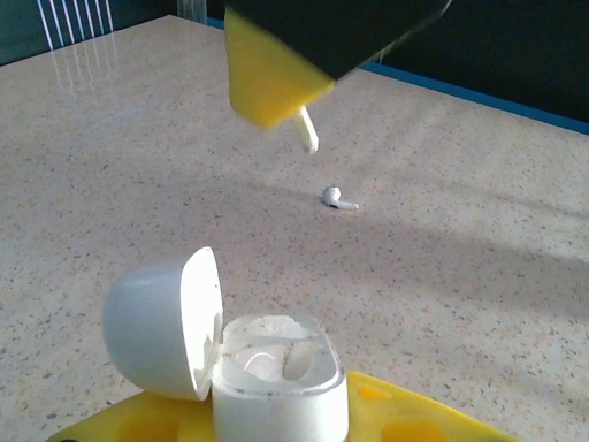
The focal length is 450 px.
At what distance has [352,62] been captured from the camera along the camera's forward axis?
0.12m

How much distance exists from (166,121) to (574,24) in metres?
0.50

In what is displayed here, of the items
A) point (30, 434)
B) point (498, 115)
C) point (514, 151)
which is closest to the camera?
point (30, 434)

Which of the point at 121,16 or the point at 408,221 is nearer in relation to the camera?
the point at 408,221

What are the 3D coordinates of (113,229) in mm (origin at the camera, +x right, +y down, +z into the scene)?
(-144, 7, 348)

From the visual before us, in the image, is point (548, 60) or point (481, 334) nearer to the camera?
point (481, 334)

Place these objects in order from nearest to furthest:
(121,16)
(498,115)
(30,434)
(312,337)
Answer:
(312,337) < (30,434) < (498,115) < (121,16)

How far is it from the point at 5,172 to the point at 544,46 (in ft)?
2.08

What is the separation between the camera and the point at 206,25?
751mm

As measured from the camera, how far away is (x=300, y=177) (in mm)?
427

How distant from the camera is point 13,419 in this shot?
228 millimetres

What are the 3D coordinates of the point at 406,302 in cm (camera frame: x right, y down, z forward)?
(7.9, 5.8, 31.9)

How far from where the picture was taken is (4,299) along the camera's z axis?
28.6 centimetres

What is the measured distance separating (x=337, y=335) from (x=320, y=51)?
0.696ft

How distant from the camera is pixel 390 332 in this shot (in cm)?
29.7

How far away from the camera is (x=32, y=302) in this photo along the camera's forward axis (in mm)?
287

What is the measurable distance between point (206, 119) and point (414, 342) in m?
0.33

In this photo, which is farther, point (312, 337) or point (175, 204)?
point (175, 204)

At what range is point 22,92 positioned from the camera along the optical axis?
0.51 metres

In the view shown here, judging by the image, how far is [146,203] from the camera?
1.239 feet

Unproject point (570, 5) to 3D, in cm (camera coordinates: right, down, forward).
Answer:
(32.8, -25.7, 54.8)

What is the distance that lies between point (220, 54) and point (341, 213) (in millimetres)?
384

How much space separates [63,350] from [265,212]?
0.19m
